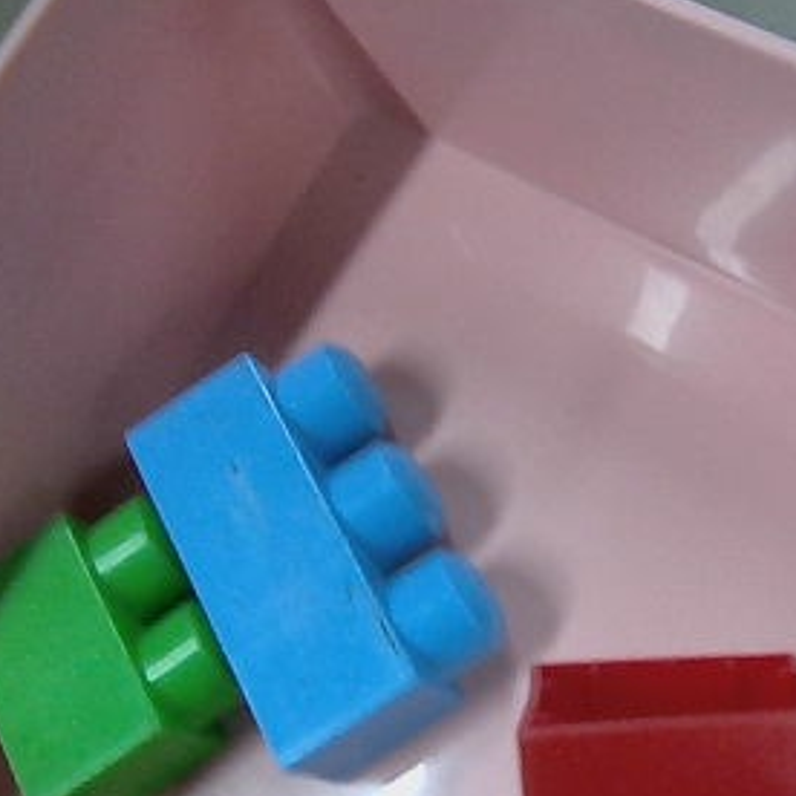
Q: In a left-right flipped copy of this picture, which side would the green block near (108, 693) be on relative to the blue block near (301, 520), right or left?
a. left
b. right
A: b
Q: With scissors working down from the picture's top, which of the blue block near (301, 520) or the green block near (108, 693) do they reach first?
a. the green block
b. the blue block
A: b
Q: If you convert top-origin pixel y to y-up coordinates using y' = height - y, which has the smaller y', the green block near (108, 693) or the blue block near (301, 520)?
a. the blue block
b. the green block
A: b
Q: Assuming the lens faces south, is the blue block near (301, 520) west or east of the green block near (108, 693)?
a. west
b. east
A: a
